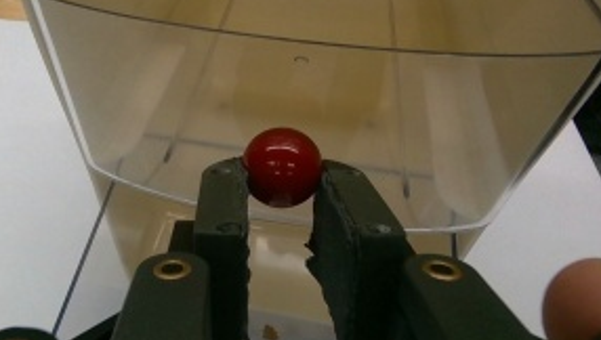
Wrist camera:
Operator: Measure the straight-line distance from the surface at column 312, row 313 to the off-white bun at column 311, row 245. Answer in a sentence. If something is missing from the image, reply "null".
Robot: null
Operator: Answer this for the image: the surface at column 13, row 89 closer to the camera than the surface at column 379, row 338?
Robot: no
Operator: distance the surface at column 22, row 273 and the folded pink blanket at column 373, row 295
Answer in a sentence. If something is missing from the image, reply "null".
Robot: null
Operator: Is there a red ball knob in this image?
Robot: yes
